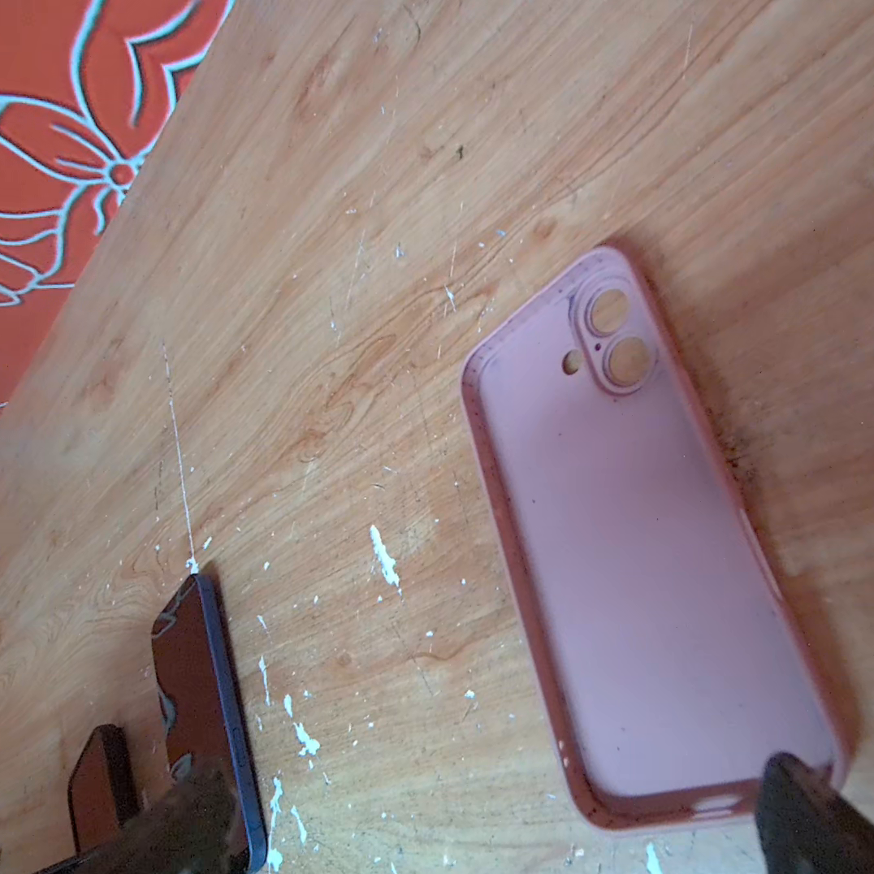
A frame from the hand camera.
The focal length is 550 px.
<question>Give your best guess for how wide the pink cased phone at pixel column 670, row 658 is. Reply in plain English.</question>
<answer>Looks like 74 millimeters.</answer>
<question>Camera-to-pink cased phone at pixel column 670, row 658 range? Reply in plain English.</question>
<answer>Maybe 149 millimeters.</answer>
